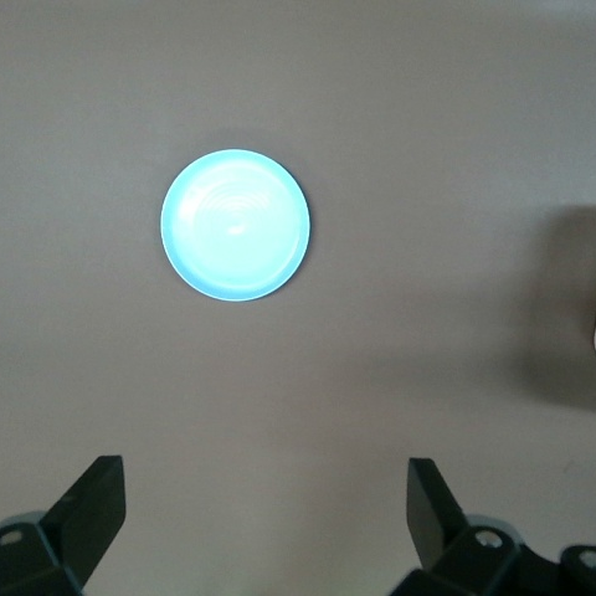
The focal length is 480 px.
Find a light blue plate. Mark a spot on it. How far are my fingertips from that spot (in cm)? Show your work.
Where the fingertips would meet: at (265, 485), depth ≈ 16.4 cm
Light blue plate: at (235, 222), depth ≈ 60.0 cm
Ahead = object depth - fingertip depth = 60.0 - 16.4 = 43.6 cm
Right of the fingertips ≈ -6.5 cm
Down from the fingertips ≈ -16.2 cm
Straight-line distance = √(ahead² + right² + down²) = √(43.6² + (-6.5)² + (-16.2)²) = 47.0 cm
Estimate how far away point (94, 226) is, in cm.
61.8
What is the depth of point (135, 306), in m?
0.630
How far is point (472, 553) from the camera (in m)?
0.101
